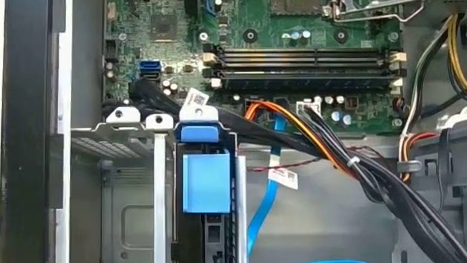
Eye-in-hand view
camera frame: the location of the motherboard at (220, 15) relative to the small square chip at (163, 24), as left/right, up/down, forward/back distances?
right: 1.9 in, then up: 0.3 in, then forward: 0.0 in
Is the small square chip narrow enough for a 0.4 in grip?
no
